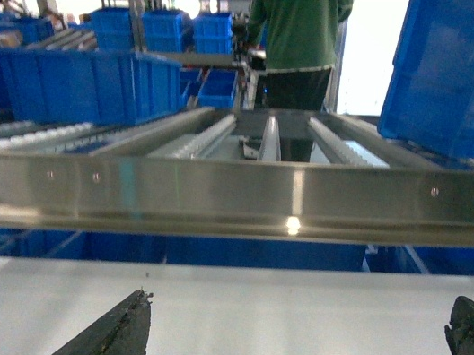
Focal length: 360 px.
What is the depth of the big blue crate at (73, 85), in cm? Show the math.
Actual span ~ 46.1 cm
Opposite edges: (6, 84), (179, 88)
Apparent span = sqrt((179 - 6)**2 + (88 - 84)**2) = 173 px
Distance = focal length * actual span / apparent span = 360 * 46.1 / 173 = 95.9 cm
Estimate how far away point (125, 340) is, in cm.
8.5
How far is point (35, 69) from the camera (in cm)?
86.7
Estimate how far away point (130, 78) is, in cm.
87.0
